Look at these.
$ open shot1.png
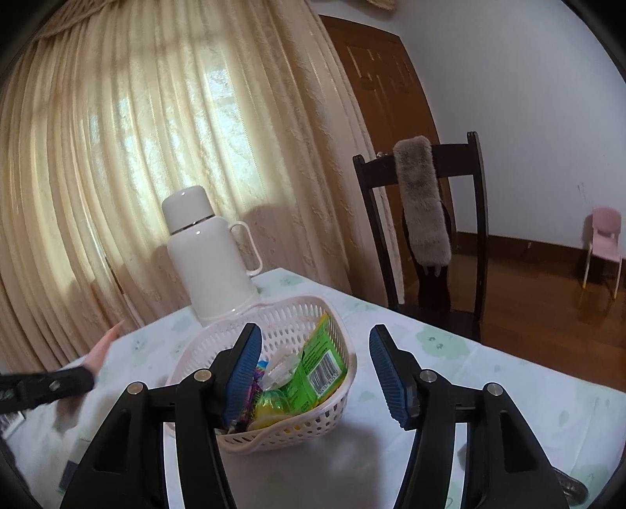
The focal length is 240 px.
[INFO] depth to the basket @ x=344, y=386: 12.5 centimetres.
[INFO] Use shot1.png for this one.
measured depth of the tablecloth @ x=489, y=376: 15.3 centimetres.
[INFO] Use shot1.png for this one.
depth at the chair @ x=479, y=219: 51.2 centimetres.
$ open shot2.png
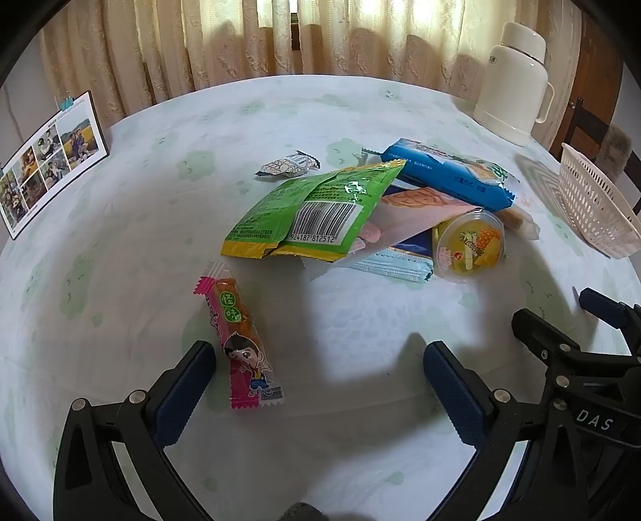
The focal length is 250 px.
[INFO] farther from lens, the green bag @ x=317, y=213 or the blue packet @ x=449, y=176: The blue packet.
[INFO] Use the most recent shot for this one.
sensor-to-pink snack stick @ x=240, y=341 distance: 9.7 centimetres.
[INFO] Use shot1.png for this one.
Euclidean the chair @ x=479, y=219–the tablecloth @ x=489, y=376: 50.3 centimetres.
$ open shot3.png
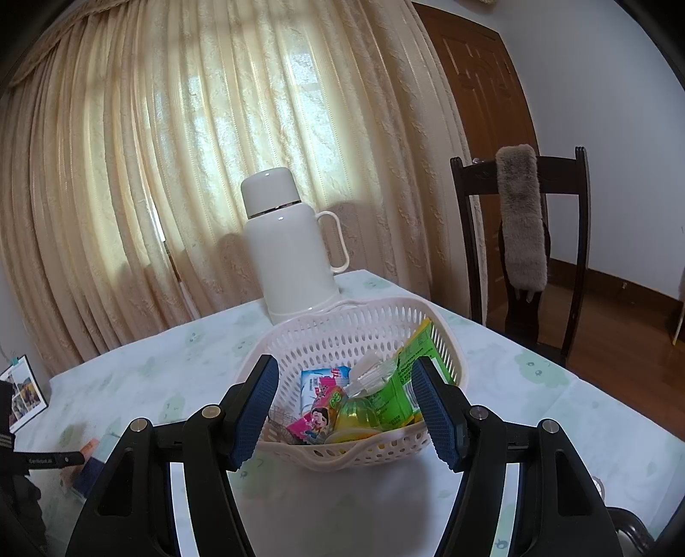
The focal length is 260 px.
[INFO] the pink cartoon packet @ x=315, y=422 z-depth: 16.8 centimetres.
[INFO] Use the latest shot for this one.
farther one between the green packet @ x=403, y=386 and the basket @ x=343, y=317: The basket.
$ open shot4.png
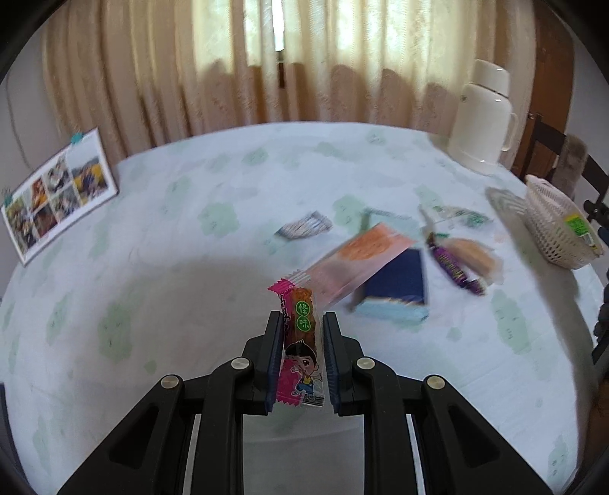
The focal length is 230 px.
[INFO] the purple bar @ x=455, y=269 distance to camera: 18.6 centimetres.
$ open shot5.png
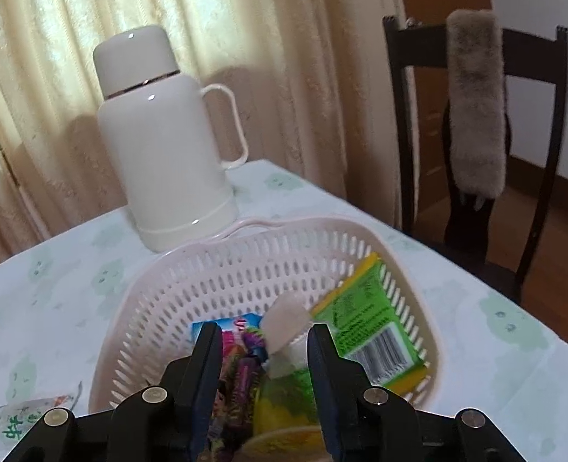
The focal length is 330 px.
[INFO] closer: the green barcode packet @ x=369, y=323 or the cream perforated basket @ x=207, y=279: The green barcode packet.
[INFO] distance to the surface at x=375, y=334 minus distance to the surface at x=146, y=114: -13.5 centimetres.
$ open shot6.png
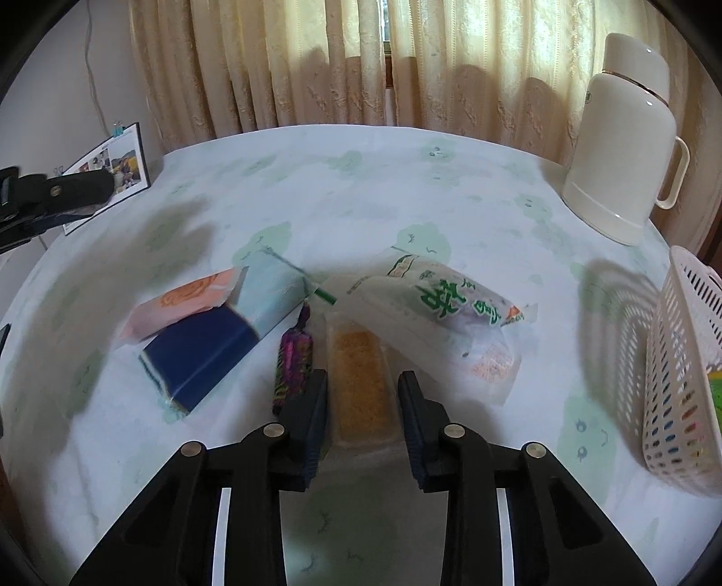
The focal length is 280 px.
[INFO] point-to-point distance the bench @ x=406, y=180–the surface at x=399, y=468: 25.9 centimetres.
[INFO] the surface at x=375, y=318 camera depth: 13.2 centimetres.
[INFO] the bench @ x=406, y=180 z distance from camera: 26.6 centimetres.
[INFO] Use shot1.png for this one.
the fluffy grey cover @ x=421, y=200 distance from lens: 58.3 centimetres.
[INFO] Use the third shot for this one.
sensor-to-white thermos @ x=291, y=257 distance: 36.9 centimetres.
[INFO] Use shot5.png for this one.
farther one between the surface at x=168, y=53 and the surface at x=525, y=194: The surface at x=525, y=194.
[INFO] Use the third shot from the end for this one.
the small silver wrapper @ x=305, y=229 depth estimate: 22.5 centimetres.
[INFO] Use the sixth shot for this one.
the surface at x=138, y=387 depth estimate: 12.7 centimetres.
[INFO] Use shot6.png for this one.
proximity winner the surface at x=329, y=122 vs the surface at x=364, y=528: The surface at x=364, y=528.
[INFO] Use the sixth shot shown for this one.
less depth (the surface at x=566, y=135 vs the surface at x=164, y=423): The surface at x=164, y=423.
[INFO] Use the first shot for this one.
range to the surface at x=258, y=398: 17.0 centimetres.
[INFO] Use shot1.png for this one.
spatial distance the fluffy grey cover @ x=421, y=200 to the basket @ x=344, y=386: 58.4 centimetres.
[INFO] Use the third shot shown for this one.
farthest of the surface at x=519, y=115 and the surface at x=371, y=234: The surface at x=519, y=115.
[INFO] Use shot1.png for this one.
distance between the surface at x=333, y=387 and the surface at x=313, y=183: 99.9 centimetres.
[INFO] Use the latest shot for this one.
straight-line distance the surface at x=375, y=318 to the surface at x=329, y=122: 85.5 centimetres.
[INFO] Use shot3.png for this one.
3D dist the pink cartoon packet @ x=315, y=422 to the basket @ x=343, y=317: 11.6 centimetres.
